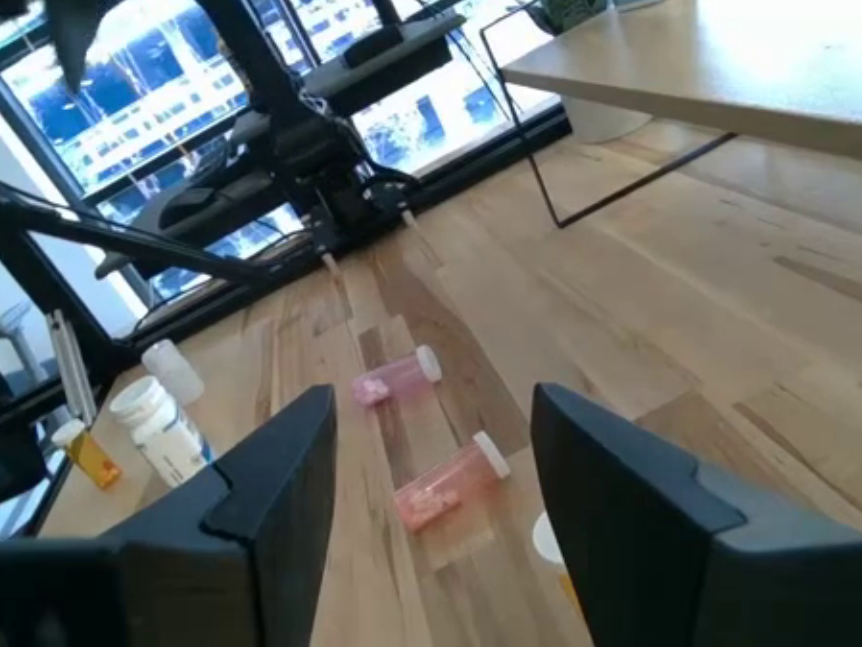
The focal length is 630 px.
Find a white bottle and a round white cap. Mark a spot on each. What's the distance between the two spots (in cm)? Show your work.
White bottle: pixel (148, 413), depth: about 44.3 cm
Round white cap: pixel (540, 550), depth: about 27.6 cm
Offset across the image: about 24.0 cm
Depth offset = 44.3 - 27.6 = 16.7 cm
Distance = sqrt(offset across the image^2 + depth offset^2) = sqrt(24.0^2 + 16.7^2) = 29.2 cm
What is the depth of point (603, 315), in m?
0.41
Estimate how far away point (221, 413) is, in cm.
55.1
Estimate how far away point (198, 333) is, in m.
0.76
